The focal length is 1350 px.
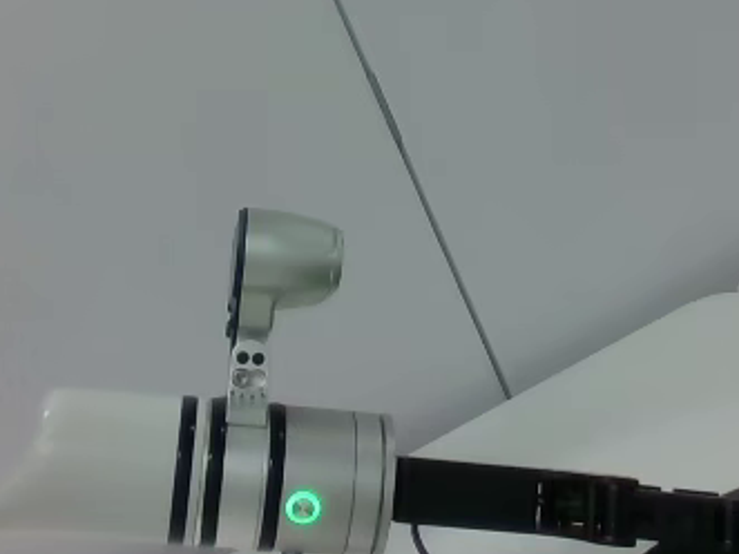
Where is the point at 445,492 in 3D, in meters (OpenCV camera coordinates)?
(0.030, 0.085, 0.535)

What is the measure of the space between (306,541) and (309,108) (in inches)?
15.51

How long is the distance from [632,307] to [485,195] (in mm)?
135

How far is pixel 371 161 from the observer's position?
34.35 inches

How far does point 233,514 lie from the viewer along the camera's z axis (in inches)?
20.07

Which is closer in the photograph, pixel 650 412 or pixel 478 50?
pixel 650 412

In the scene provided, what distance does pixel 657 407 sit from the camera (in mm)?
783

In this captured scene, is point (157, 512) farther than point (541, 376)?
No

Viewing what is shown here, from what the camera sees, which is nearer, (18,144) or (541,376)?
(18,144)

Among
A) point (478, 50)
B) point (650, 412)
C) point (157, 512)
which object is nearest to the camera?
point (157, 512)

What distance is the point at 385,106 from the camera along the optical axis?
868 millimetres

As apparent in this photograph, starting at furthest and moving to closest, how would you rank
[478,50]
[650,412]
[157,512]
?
[478,50] → [650,412] → [157,512]

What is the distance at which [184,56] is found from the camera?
82.9 cm

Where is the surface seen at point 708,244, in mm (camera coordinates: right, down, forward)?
(236, -23, 948)

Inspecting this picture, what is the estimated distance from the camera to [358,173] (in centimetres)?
87.1

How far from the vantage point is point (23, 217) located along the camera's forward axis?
0.821m

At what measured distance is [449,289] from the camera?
90.3cm

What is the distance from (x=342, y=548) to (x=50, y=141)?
0.390 metres

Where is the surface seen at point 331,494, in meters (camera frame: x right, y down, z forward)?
(-0.014, 0.082, 0.514)

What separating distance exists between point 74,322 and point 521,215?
301 mm

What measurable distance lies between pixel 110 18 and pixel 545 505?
0.431 metres

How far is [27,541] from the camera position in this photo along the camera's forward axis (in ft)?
2.810

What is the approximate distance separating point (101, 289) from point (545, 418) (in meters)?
0.287
